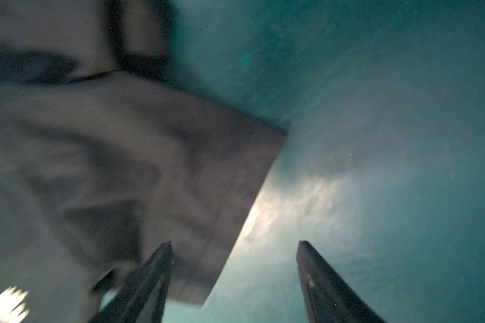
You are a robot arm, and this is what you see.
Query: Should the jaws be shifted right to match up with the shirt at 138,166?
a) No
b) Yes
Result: a
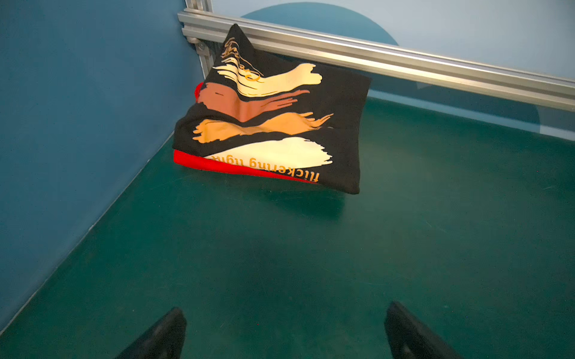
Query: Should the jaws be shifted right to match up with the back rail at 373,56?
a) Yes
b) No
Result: a
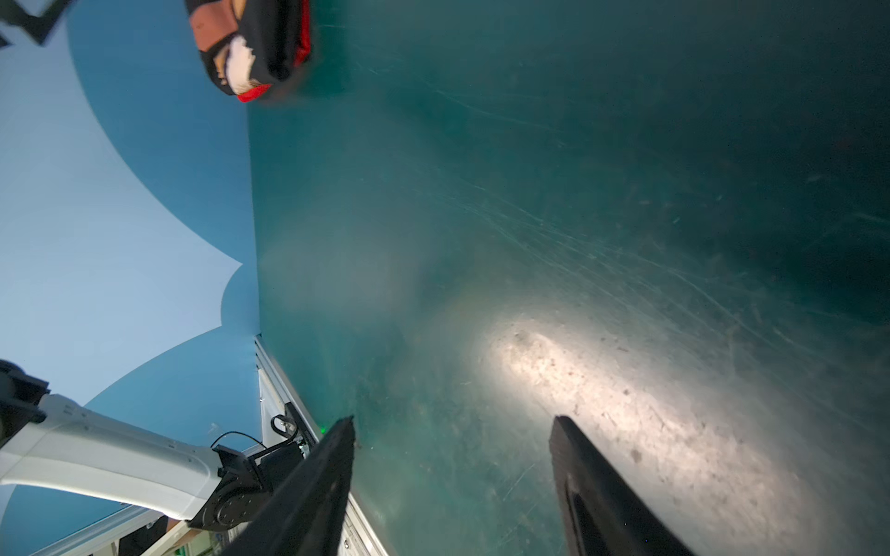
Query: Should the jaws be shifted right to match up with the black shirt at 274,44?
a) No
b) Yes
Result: a
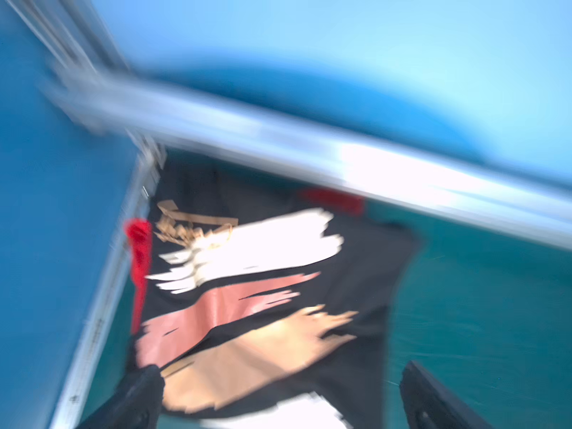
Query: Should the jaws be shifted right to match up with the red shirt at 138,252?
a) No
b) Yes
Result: a
